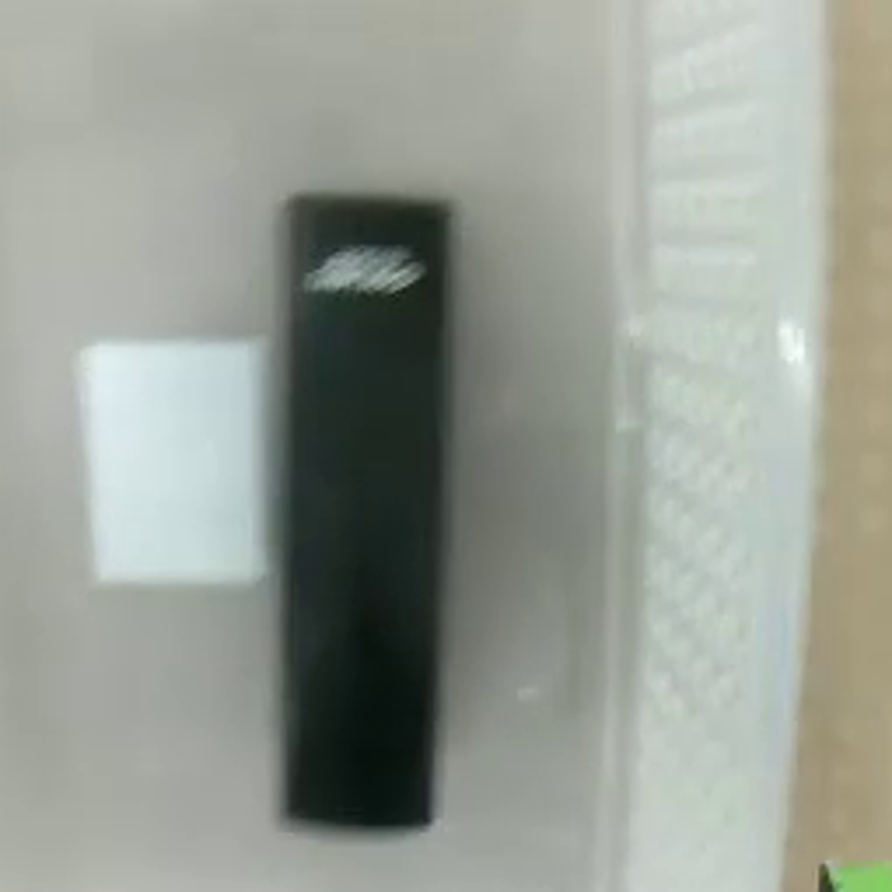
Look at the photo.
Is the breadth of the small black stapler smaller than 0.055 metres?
yes
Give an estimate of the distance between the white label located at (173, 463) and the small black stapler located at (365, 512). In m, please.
roughly 0.060 metres
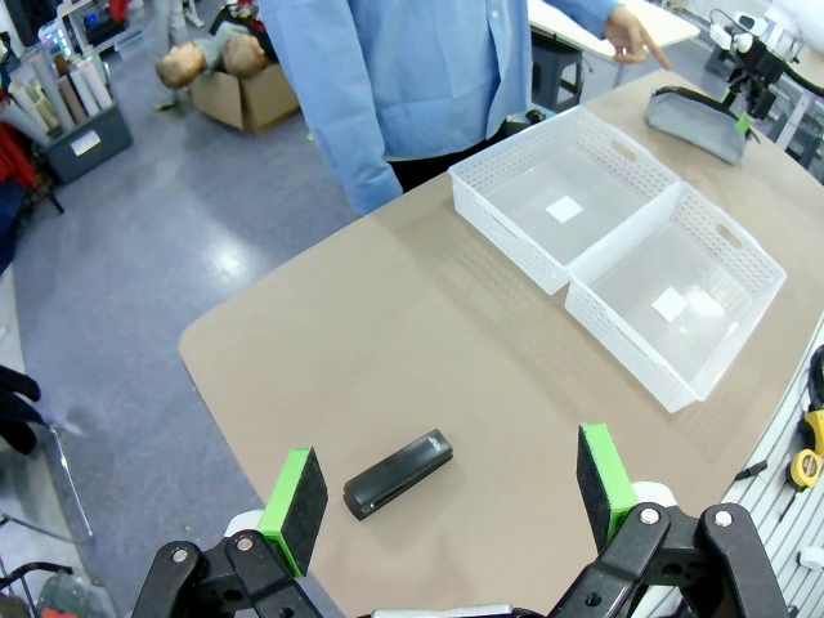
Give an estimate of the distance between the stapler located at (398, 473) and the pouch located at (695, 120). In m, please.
roughly 0.829 metres
